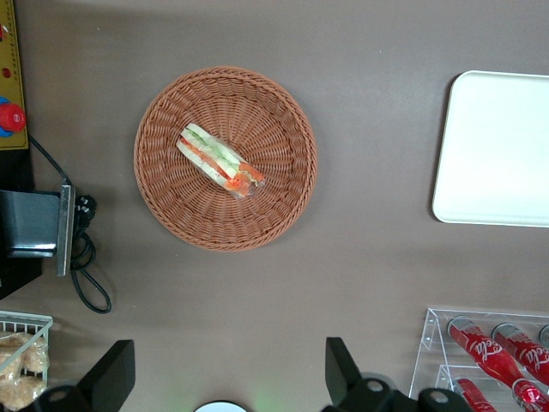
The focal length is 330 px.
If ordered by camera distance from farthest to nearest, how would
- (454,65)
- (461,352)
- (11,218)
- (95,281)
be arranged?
1. (461,352)
2. (95,281)
3. (454,65)
4. (11,218)

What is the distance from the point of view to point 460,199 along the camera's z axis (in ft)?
2.005

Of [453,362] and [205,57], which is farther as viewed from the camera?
[453,362]

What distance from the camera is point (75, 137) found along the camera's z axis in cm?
56.7

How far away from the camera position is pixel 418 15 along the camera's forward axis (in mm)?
547

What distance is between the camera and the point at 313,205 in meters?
0.607

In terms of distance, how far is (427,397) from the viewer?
0.322ft

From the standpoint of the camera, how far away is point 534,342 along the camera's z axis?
0.628 metres

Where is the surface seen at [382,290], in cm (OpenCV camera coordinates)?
(20.5, 15.6, 64.7)

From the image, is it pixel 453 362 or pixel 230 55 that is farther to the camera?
pixel 453 362

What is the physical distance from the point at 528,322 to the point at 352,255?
0.396 m

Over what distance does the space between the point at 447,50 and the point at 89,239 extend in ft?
2.311

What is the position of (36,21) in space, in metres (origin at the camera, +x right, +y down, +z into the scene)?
(-0.383, -0.300, 0.530)

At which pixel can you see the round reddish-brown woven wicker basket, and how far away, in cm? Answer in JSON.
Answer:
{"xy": [172, 121], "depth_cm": 55.2}

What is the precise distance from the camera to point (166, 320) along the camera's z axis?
644mm

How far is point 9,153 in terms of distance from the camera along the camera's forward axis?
51.7 cm

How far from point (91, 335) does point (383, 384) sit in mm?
696

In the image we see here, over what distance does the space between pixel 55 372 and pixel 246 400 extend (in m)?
0.386
